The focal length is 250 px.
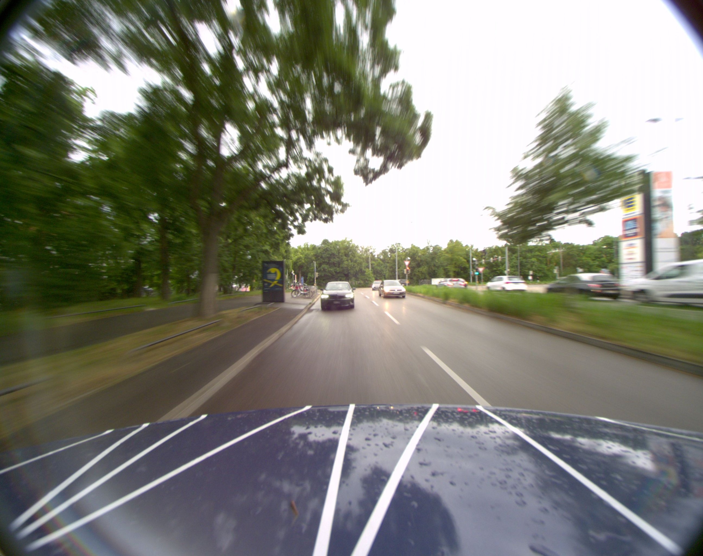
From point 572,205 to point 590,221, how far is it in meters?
1.62

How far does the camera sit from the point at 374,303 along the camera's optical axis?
16296 mm

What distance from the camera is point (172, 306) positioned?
12.9m

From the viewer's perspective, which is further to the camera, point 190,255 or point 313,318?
point 190,255

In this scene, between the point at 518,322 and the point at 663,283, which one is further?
the point at 663,283

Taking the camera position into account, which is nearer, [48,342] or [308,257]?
[48,342]

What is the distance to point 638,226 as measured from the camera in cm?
2000

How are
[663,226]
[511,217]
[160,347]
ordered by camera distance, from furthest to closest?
[663,226] → [511,217] → [160,347]

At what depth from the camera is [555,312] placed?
6.80 meters

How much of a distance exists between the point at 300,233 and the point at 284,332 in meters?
9.14

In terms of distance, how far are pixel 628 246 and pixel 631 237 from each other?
79 cm

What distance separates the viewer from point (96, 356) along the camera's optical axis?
4.76 m

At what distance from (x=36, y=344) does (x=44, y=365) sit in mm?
2582

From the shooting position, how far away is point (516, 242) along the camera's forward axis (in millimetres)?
7986

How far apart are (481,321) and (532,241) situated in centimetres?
322

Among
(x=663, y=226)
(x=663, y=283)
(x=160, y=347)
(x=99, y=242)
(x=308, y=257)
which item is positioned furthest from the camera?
(x=308, y=257)

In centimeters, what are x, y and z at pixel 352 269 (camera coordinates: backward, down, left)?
(-6782, -317, 13)

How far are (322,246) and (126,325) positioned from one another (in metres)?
63.6

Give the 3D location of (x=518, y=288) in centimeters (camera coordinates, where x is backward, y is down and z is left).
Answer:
(-1951, 62, -1312)

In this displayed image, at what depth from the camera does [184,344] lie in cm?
564

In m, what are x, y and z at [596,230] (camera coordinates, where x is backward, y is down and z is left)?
(-7.09, -1.46, -7.00)

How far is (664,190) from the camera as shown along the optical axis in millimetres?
19917

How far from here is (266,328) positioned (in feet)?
26.4
